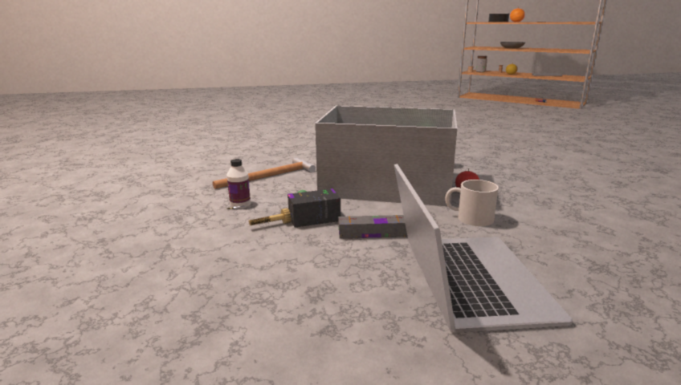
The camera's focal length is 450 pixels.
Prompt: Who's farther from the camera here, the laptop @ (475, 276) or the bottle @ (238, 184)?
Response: the bottle

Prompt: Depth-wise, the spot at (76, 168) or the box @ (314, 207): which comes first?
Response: the box @ (314, 207)

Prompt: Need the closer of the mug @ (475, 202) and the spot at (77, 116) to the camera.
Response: the mug @ (475, 202)

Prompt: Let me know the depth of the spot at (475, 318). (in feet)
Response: about 2.5 ft

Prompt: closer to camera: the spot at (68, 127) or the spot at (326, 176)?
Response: the spot at (326, 176)

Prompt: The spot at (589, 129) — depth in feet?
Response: about 6.7 ft

